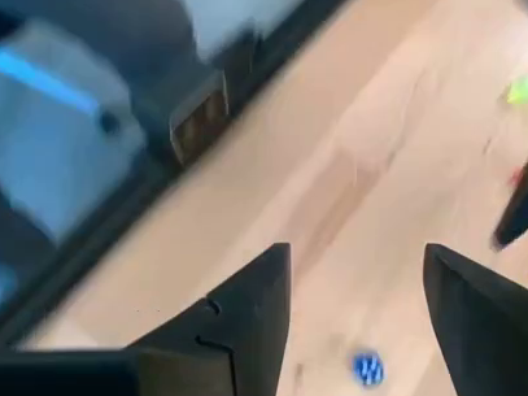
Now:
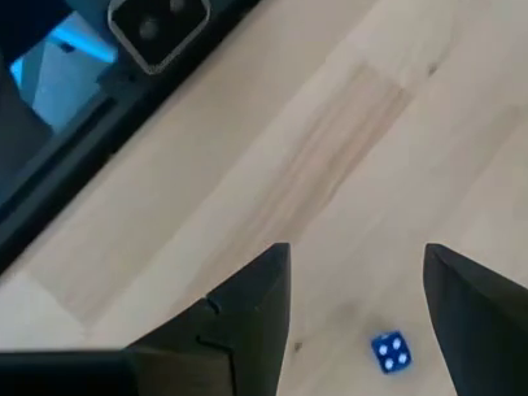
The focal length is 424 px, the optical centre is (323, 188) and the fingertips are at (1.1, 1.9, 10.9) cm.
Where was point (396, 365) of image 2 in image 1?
[374, 382]
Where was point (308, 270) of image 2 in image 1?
[306, 309]
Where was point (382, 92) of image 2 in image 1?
[356, 173]
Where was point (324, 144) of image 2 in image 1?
[314, 215]
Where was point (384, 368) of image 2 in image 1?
[365, 384]
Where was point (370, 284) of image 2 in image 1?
[353, 319]
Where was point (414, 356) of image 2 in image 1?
[386, 374]
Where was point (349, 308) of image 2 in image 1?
[337, 338]
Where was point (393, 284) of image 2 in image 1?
[371, 319]
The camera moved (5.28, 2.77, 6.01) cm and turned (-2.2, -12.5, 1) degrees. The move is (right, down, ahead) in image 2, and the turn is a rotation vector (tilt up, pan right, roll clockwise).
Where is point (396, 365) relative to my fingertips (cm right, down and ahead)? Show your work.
Match in image 1: (374, 382)
Lens distortion: small
With the camera's turn undone = (374, 382) rotated by (2.2, 12.5, -1) degrees = (474, 370)
Shift in x = 474 − 396 = 78 px
Pixels from centre = 474 − 323 = 151 px
Depth = (focal length × move right − pixels from centre × move ahead) / shift = (424 × 5.28 − 151 × 6.01) / 78 = (2238.72 − 907.51) / 78 = 1331.21 / 78 = 17.1 cm
Right of the camera = (x − centre x) × depth / focal length = (396 − 323) × 17.1 / 424 = 2.9 cm
Down from the camera = (y − centre y) × depth / focal length = (365 − 188) × 17.1 / 424 = 7.1 cm
From the fingertips = (right, down, depth) − fingertips = (2.9, 7.1, 17.1) − (1.1, 1.9, 10.9) = (1.8, 5.2, 6.2) cm
Is that point where the fingertips would close? no
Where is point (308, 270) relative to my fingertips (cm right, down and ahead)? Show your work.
Match in image 1: (306, 309)
Lens distortion: small
With the camera's turn undone = (306, 309) rotated by (2.2, 12.5, -1) degrees = (401, 293)
Shift in x = 401 − 308 = 93 px
Pixels from centre = 401 − 323 = 78 px
Depth = (focal length × move right − pixels from centre × move ahead) / shift = (424 × 5.28 − 78 × 6.01) / 93 = (2238.72 − 468.78) / 93 = 1769.94 / 93 = 19.0 cm
Right of the camera = (x − centre x) × depth / focal length = (308 − 323) × 19.0 / 424 = -0.7 cm
Down from the camera = (y − centre y) × depth / focal length = (270 − 188) × 19.0 / 424 = 3.7 cm
From the fingertips = (right, down, depth) − fingertips = (-0.7, 3.7, 19.0) − (1.1, 1.9, 10.9) = (-1.8, 1.8, 8.1) cm
Is that point where the fingertips would close? no
